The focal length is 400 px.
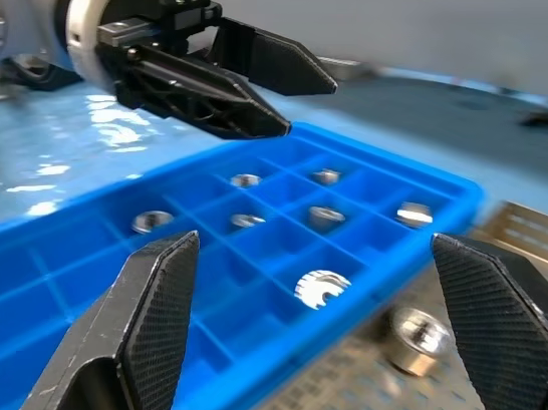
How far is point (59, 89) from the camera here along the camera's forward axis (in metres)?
0.78

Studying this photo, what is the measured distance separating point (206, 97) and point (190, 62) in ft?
0.07

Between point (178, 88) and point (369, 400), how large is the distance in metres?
0.19

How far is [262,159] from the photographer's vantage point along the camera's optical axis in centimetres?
40.1

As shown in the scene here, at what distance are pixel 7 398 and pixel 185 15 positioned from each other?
217 mm

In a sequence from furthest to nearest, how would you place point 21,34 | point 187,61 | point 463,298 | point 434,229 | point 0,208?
point 0,208, point 434,229, point 21,34, point 187,61, point 463,298

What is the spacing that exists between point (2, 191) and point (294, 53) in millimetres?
393

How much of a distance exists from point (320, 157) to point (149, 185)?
0.17 metres

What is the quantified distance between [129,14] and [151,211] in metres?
0.18

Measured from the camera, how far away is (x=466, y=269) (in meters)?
0.09

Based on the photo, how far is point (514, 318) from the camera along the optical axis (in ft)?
0.23

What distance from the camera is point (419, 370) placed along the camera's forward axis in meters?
0.23

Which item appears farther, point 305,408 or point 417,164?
point 417,164

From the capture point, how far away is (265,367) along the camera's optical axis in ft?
0.56

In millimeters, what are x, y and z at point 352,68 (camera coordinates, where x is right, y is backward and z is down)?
(158, -795, -273)

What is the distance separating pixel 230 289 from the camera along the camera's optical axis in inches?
10.58

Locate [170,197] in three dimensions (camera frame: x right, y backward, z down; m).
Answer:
(-0.089, -0.340, -0.006)

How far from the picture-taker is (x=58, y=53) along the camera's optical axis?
0.21 metres

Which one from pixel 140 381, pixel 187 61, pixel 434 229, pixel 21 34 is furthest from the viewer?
pixel 434 229

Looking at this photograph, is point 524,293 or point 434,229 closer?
point 524,293

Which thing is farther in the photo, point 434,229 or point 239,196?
point 239,196

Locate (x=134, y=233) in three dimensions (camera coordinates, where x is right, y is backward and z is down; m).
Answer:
(-0.114, -0.322, 0.023)

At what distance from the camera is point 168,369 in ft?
0.25
